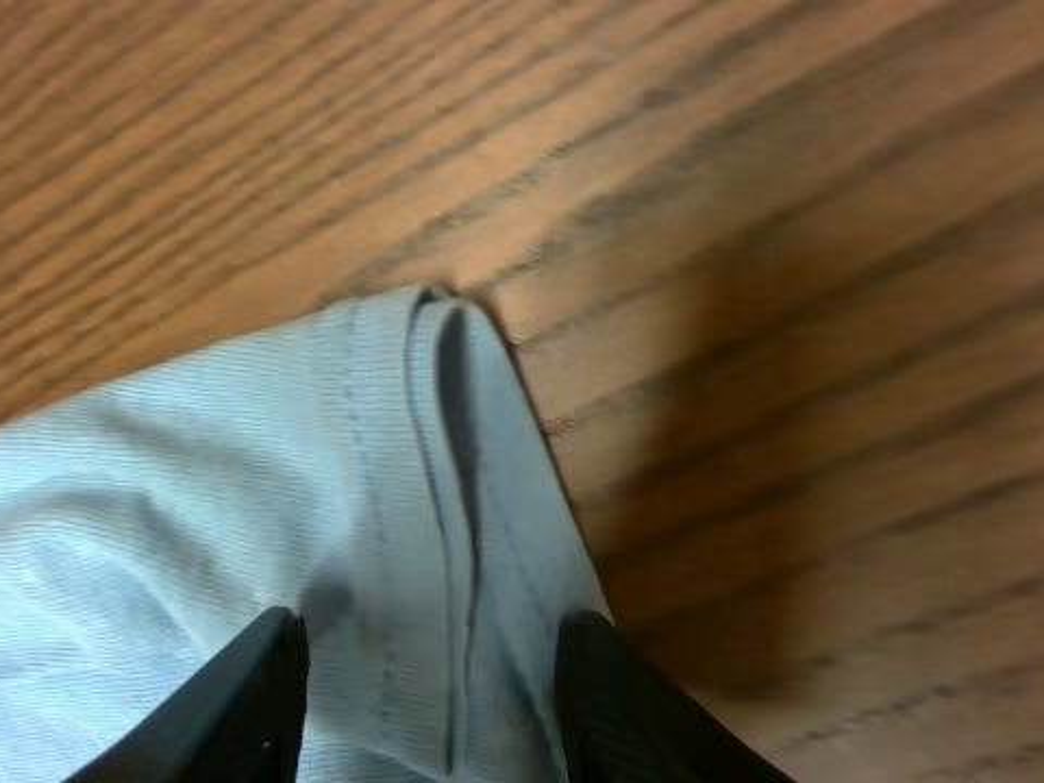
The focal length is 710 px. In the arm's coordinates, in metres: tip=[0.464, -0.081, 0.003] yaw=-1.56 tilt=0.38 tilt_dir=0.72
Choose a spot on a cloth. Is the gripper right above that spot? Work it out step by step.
Cloth: at (307, 470)
Spot straight below the gripper: (439, 626)
Error right in the image ≈ -0.021 m
Error up in the image ≈ 0.021 m
Image right, in the arm's axes = (cos(yaw), sin(yaw)) = (cos(-1.56), sin(-1.56)) = (0.011, -1.000)
Image up, in the arm's axes = (-sin(yaw), cos(yaw)) = (1.000, 0.011)
Move = error right * image right + error up * image up = -0.021 * (0.011, -1.000) + 0.021 * (1.000, 0.011) = (0.021, 0.021) m
Target = tip + move = (0.464, -0.081) + (0.021, 0.021) = (0.485, -0.060) m
Distance to move = sqrt(0.021^2 + 0.021^2) = 0.030 m
Lined up (within 0.02 m)? 0.030 >= 0.02, so no
